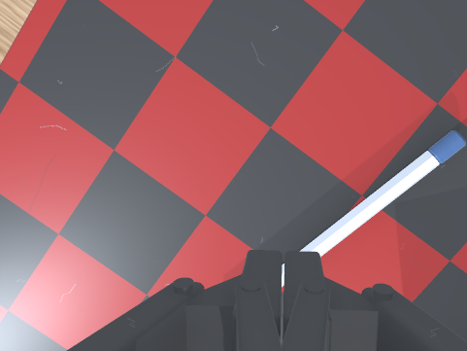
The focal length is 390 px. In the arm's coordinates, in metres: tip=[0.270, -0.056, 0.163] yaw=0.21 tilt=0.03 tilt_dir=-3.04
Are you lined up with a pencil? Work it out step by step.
Pencil: pixel (386, 193)
Where the gripper would land: (288, 212)
Error right in the picture ≈ 0.041 m
Error up in the picture ≈ 0.013 m
Picture right, in the arm's axes = (cos(yaw), sin(yaw)) = (cos(0.21), sin(0.21)) = (0.978, 0.208)
Picture up, in the arm's axes = (-sin(yaw), cos(yaw)) = (-0.208, 0.978)
Move = error right · picture right + error up · picture up = 0.041 · (0.978, 0.208) + 0.013 · (-0.208, 0.978) = (0.037, 0.021) m
New position = tip + move = (0.270, -0.056) + (0.037, 0.021) = (0.307, -0.035) m
Distance to move = √(0.037² + 0.021²) = 0.043 m
Lined up (within 0.02 m)? 0.043 ≥ 0.02, so no
